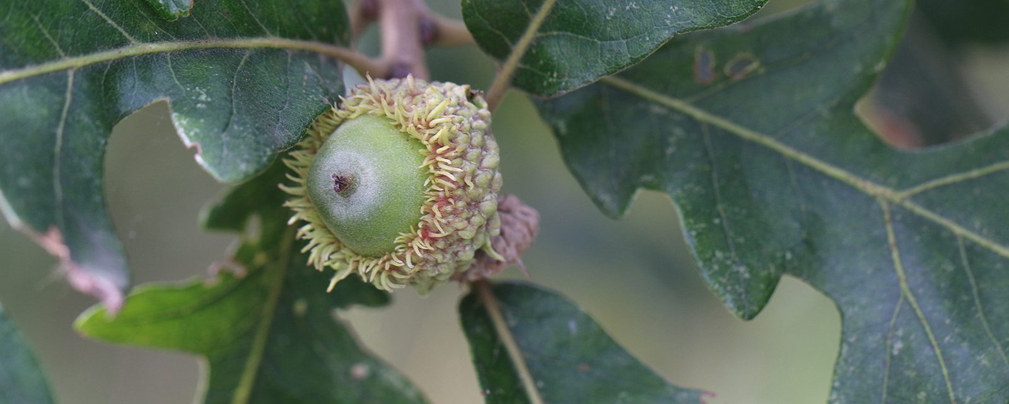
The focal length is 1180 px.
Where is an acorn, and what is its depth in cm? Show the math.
Pixel: (398, 183)
Edge pixels: (304, 252), (489, 116)
Apparent size = sqrt((489 - 304)**2 + (252 - 116)**2) = 230 px
True size ~ 2.7 cm
Depth = focal length * true size / apparent size = 1180 * 2.7 / 230 = 13.9 cm
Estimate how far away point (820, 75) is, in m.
0.169
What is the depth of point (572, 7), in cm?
14.5
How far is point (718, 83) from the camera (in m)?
0.169
